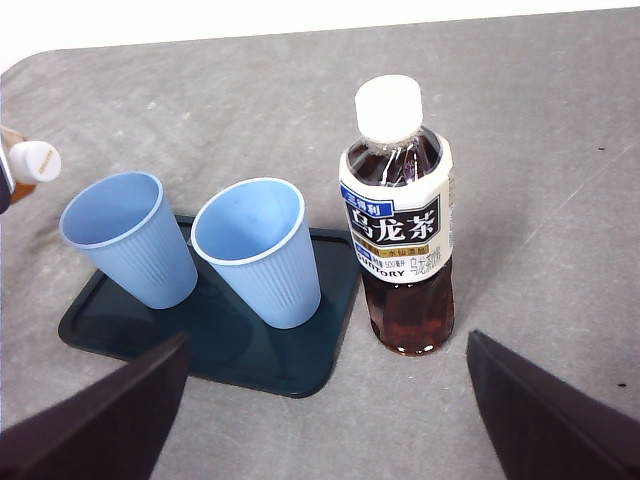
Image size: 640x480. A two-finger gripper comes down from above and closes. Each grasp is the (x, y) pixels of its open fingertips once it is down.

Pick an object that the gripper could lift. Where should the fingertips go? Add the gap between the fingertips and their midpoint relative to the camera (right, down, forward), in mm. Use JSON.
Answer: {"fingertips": [[320, 176], [469, 117]], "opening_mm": 83, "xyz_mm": [35, -47, 229]}

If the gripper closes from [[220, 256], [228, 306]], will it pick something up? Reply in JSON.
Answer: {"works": false, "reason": "finger_hits_object"}

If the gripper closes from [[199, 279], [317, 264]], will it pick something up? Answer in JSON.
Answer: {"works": true}

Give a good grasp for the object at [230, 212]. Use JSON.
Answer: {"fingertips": [[201, 272], [320, 250]]}

